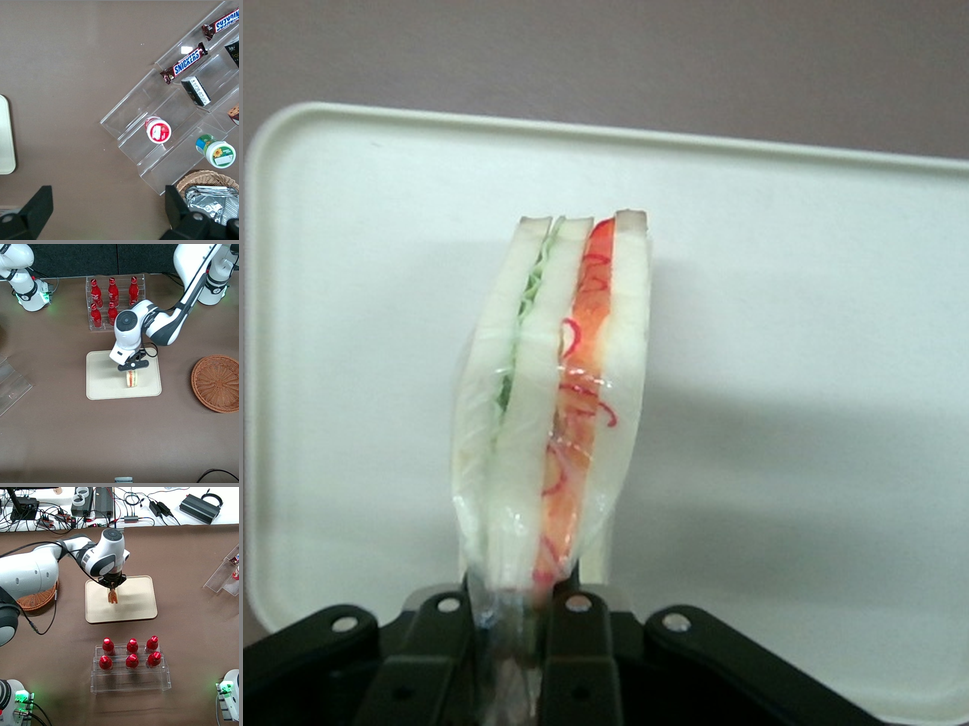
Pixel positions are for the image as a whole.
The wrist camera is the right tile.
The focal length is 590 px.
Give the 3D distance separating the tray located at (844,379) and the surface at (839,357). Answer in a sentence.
The straight-line distance between the tray located at (844,379) and the surface at (839,357) is 0.010 m.

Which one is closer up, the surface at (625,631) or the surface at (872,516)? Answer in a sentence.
Between the surface at (625,631) and the surface at (872,516), the one that comes first in depth is the surface at (625,631).

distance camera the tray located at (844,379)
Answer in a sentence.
The tray located at (844,379) is at a depth of 0.279 m.

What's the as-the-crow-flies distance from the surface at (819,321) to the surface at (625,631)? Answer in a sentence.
The surface at (819,321) and the surface at (625,631) are 0.199 m apart.

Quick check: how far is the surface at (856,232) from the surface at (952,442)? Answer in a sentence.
distance from the surface at (856,232) to the surface at (952,442) is roughly 0.110 m

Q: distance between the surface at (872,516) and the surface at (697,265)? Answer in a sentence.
The surface at (872,516) and the surface at (697,265) are 0.149 m apart.

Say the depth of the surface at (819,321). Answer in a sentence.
Seen from the camera, the surface at (819,321) lies at a depth of 0.275 m.

